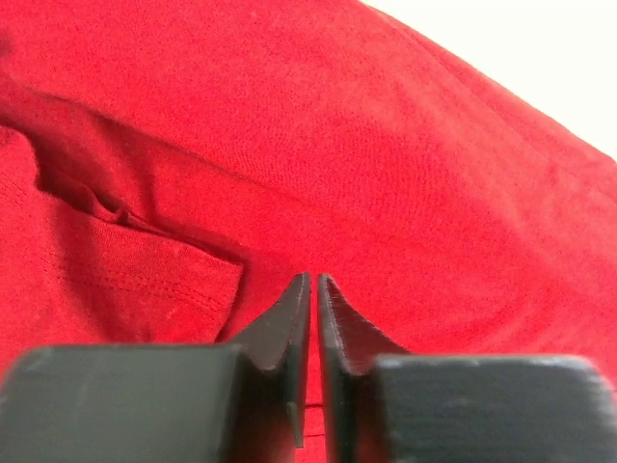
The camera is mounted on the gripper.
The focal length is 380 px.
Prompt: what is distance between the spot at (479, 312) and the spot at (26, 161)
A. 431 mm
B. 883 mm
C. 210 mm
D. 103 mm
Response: C

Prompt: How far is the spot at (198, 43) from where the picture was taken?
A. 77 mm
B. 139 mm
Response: B

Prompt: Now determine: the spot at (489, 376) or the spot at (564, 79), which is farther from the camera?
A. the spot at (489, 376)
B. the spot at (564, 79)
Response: B

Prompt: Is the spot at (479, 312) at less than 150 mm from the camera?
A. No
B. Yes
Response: A

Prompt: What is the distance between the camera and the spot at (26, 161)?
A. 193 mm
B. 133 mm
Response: B

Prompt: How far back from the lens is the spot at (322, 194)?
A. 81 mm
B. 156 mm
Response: B

